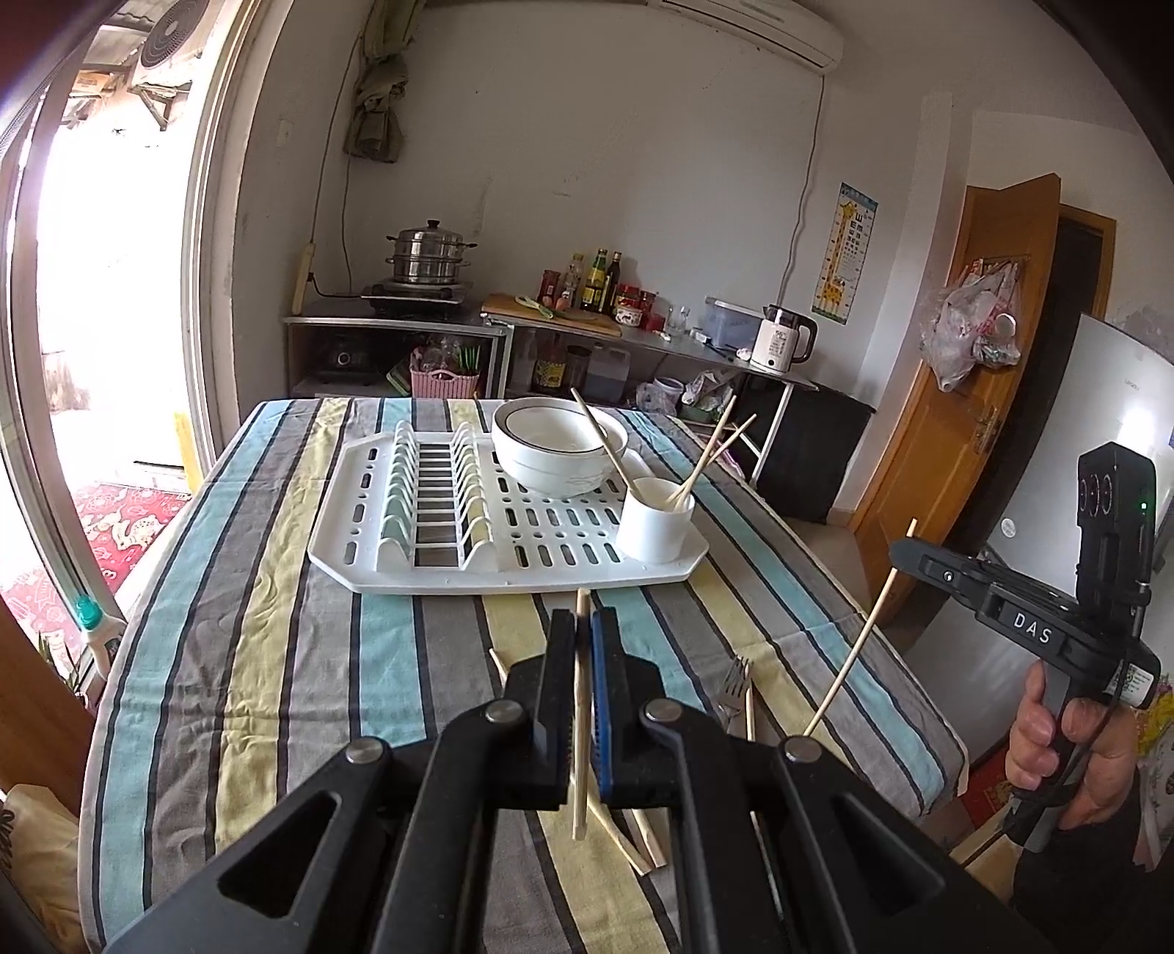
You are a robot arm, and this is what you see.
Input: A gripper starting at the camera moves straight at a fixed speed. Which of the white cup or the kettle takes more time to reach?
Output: the kettle
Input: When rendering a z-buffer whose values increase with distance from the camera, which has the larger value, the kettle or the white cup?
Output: the kettle
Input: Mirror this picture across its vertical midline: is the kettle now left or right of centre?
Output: left
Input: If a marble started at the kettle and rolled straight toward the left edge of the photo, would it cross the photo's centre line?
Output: yes
